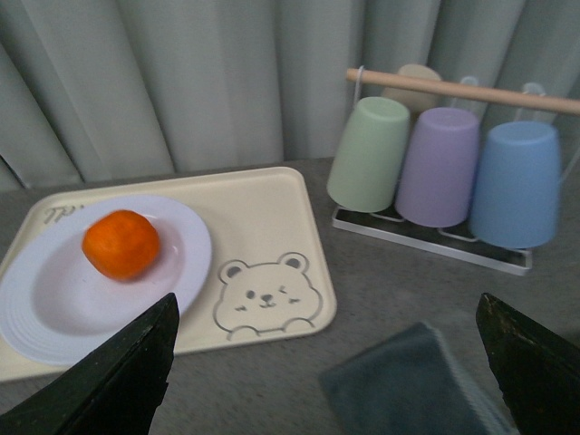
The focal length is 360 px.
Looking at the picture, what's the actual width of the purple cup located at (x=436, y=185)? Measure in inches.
2.6 in

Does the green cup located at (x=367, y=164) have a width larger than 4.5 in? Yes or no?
No

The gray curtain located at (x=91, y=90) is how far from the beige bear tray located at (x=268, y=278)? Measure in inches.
12.4 in

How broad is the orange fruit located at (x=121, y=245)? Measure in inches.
2.9 in

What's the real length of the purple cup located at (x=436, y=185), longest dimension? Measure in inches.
4.7 in

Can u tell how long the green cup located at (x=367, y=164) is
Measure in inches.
4.8 in

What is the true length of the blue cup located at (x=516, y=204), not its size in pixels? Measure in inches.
4.7 in

